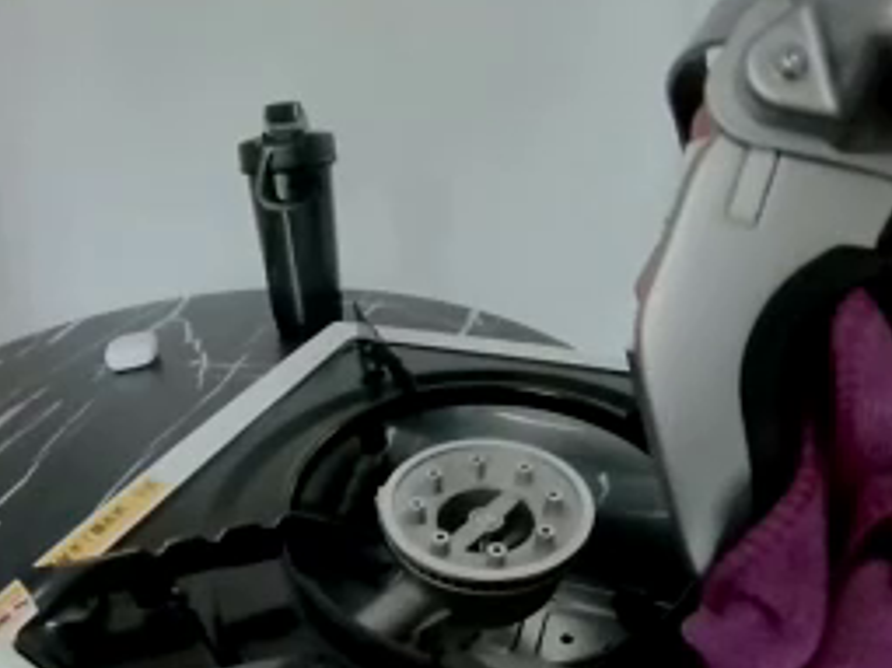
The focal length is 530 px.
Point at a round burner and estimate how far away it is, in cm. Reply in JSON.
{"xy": [494, 512], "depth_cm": 17.0}
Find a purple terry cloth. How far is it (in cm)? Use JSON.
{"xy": [844, 620], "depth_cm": 6.7}
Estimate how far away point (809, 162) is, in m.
0.073
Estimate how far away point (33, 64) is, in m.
0.618
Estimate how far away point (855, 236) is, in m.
0.072
